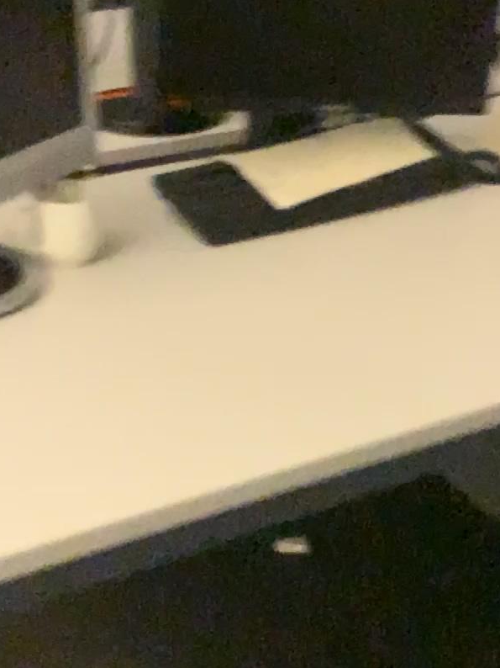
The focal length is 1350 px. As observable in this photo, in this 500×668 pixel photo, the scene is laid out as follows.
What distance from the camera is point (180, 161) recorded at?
1.78 m

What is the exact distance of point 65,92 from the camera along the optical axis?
162cm

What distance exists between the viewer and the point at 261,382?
4.64 feet

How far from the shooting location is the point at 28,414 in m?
1.34

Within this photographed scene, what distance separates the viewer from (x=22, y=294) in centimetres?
158

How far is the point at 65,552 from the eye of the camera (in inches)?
46.4

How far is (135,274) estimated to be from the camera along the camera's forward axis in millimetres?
1633

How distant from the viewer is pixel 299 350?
1.48 meters

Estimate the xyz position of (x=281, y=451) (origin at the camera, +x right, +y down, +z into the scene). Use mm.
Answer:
(30, 113, 1305)

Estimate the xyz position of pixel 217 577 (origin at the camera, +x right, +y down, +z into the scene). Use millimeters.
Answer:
(-54, 410, 2297)

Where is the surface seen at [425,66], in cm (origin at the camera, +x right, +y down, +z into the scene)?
(25, -38, 188)

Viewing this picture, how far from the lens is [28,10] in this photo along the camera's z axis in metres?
1.53
